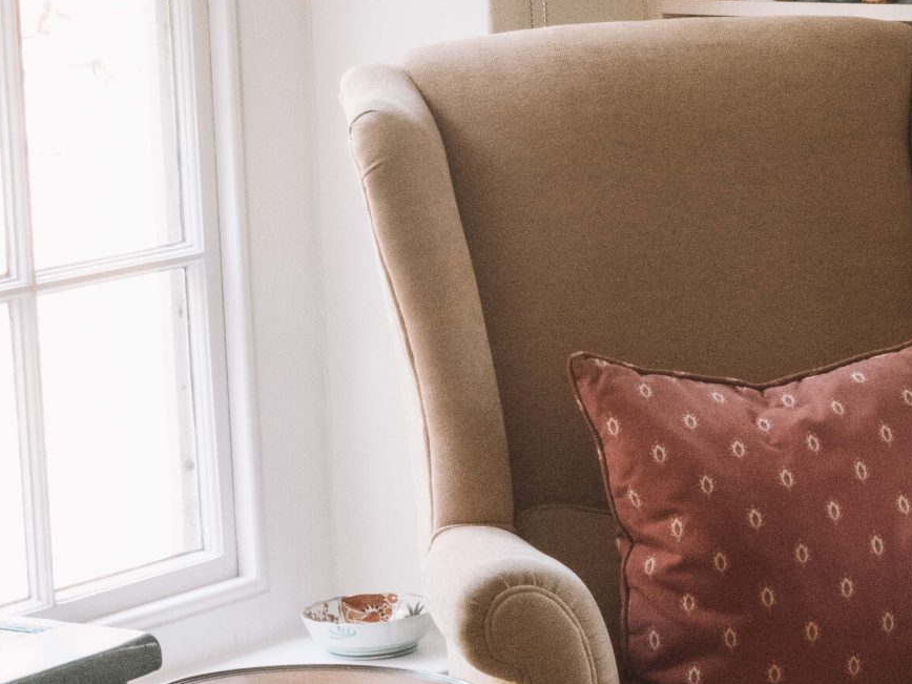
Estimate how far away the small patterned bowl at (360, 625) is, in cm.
329.9
